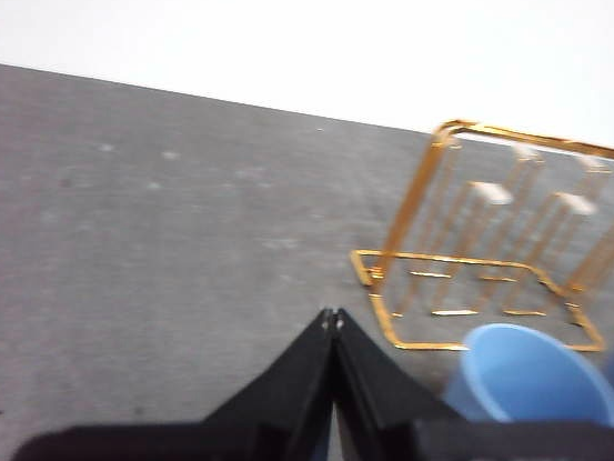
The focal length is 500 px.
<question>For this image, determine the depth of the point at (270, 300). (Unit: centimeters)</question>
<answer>41.6 cm.</answer>
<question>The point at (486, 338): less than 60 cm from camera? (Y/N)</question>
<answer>Y.</answer>
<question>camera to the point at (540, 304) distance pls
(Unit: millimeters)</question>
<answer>512 mm.</answer>
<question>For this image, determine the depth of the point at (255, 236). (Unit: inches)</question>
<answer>19.1 in.</answer>
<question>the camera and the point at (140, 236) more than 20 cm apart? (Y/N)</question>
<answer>Y.</answer>
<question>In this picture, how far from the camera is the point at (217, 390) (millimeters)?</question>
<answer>335 mm.</answer>
